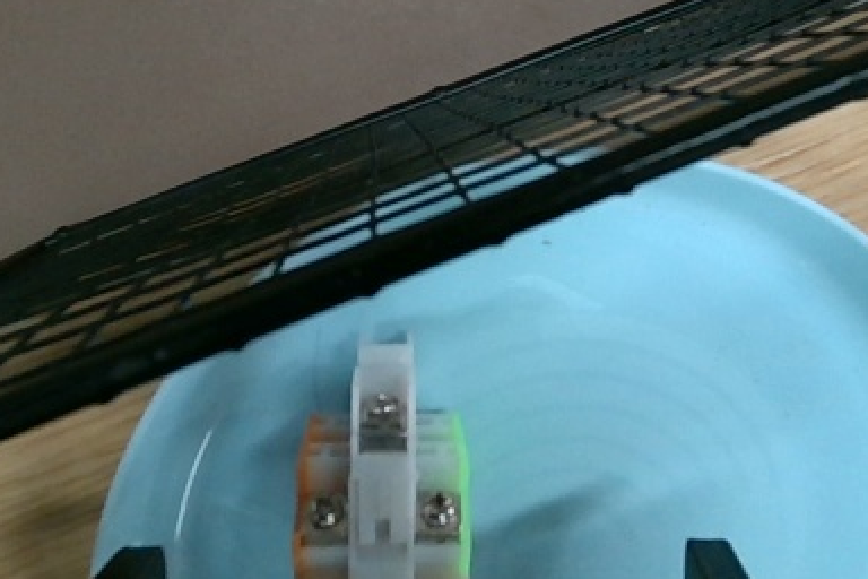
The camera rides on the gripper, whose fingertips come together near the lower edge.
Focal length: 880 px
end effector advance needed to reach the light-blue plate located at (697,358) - 2.5 cm
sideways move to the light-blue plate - 5.5 cm to the right
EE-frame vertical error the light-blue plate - 3.3 cm up
